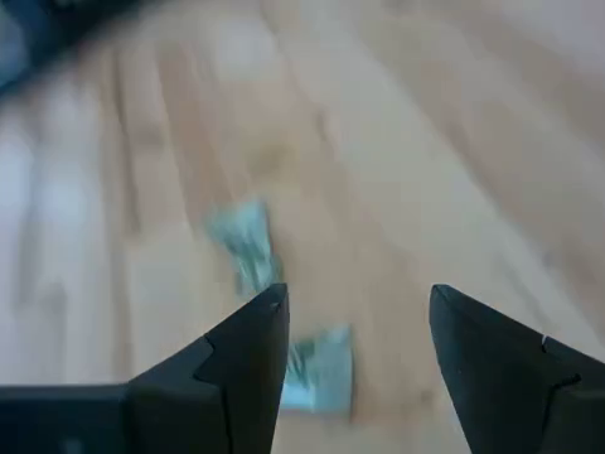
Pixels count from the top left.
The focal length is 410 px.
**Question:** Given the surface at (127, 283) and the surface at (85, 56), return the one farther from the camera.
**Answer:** the surface at (85, 56)

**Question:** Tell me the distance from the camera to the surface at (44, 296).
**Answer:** 258 mm

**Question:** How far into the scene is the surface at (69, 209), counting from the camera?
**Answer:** 295 mm

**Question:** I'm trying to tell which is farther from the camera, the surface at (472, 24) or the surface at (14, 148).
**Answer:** the surface at (14, 148)

